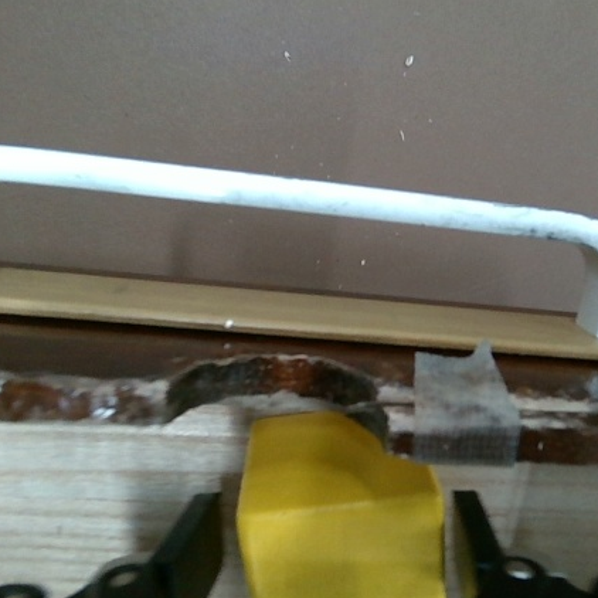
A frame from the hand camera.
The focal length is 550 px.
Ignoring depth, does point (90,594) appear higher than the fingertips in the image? No.
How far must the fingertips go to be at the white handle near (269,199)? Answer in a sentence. I estimate 0.096 metres.
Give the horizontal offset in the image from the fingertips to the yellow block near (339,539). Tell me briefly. Around 0.002 metres right.
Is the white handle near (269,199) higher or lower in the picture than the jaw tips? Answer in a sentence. In the picture, the white handle near (269,199) appears higher than the jaw tips.
